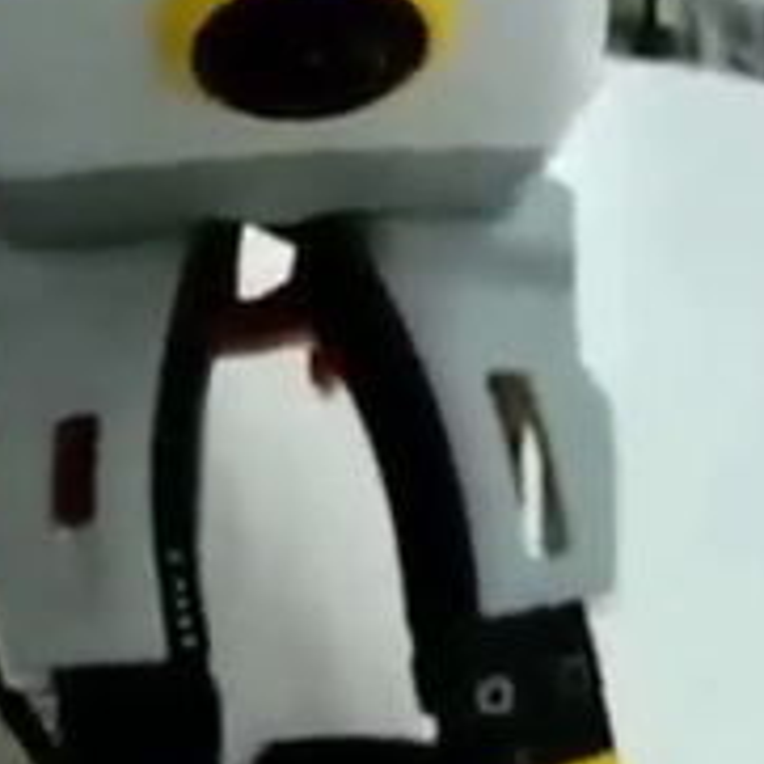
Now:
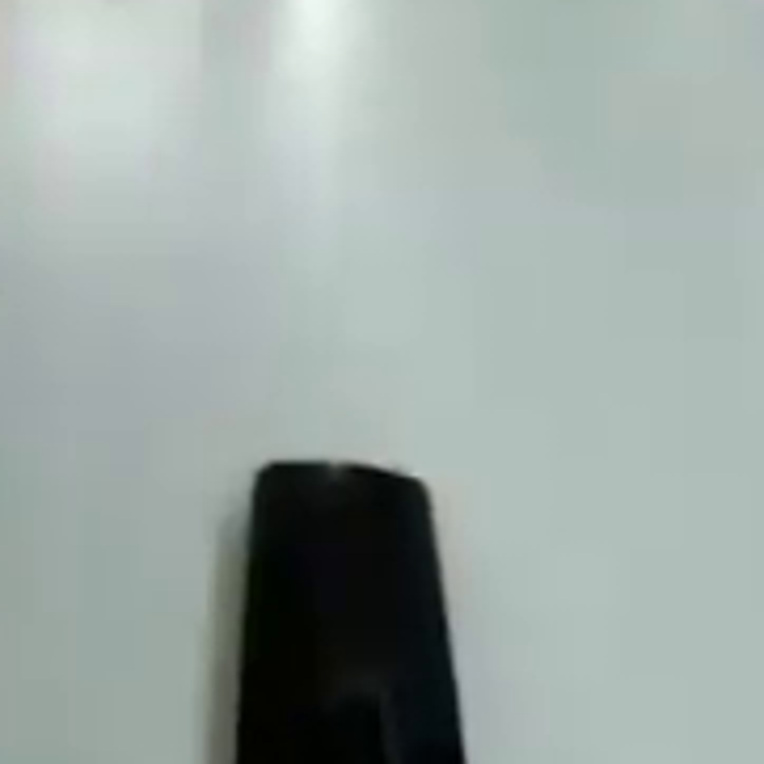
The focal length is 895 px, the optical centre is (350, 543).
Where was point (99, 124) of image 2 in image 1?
hidden
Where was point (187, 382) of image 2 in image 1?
hidden
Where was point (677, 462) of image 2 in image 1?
out of view
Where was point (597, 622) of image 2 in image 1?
out of view
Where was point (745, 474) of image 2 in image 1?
out of view
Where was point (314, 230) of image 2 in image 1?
hidden
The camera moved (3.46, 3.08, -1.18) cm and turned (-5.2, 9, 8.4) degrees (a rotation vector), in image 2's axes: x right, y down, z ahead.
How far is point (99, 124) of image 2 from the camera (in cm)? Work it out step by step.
Match in image 1: hidden, so can't triangulate
Estimated depth ≈ 32.7 cm
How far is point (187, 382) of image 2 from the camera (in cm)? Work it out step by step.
Match in image 1: hidden, so can't triangulate
Estimated depth ≈ 21.3 cm
